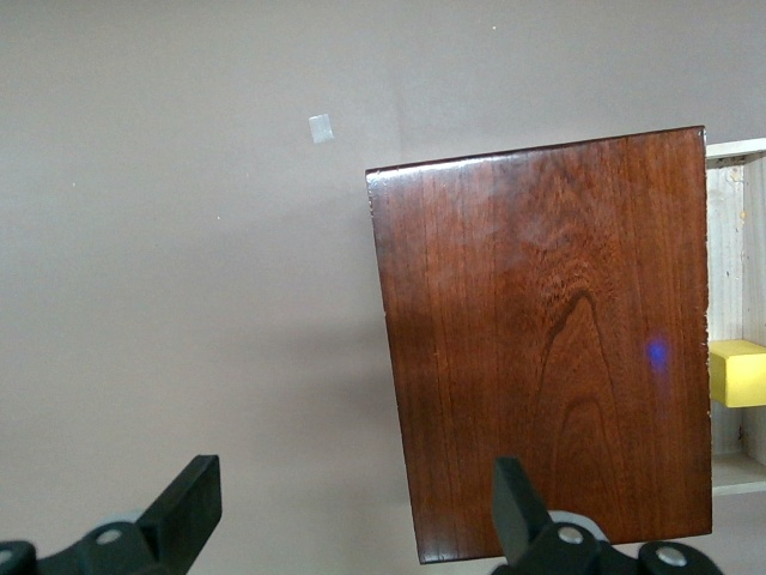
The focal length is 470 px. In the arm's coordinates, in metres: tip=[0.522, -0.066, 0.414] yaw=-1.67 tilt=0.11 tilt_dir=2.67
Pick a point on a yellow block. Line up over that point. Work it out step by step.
Yellow block: pixel (737, 359)
Going straight down, the gripper lands at: (384, 320)
Error right in the image ~ 0.314 m
Error up in the image ~ -0.050 m
Image right, in the arm's axes = (cos(yaw), sin(yaw)) = (cos(-1.67), sin(-1.67)) = (-0.099, -0.995)
Image up, in the arm's axes = (-sin(yaw), cos(yaw)) = (0.995, -0.099)
Move = error right * image right + error up * image up = 0.314 * (-0.099, -0.995) + (-0.050) * (0.995, -0.099) = (-0.081, -0.307) m
Goal = tip + move = (0.522, -0.066) + (-0.081, -0.307) = (0.441, -0.373) m
Distance to move = sqrt((-0.081)**2 + (-0.307)**2) = 0.318 m
Lined up already (within 0.02 m)? 0.318 >= 0.02, so no
